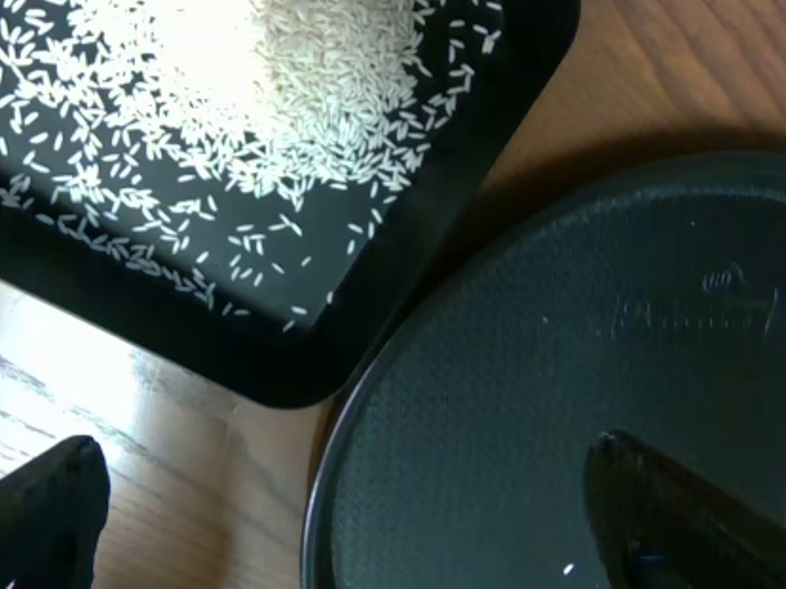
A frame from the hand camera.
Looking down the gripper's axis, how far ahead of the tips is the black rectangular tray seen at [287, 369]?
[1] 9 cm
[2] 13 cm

[2] 13 cm

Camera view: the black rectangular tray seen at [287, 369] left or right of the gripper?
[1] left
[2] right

[1] left

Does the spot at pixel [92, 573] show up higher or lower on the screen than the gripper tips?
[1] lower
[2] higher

[1] lower

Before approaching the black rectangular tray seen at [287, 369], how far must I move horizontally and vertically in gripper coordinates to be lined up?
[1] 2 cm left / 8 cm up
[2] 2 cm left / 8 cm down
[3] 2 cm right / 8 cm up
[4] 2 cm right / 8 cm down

[2] 2 cm left / 8 cm down

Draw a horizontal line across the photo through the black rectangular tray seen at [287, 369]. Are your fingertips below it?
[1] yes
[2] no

[1] yes

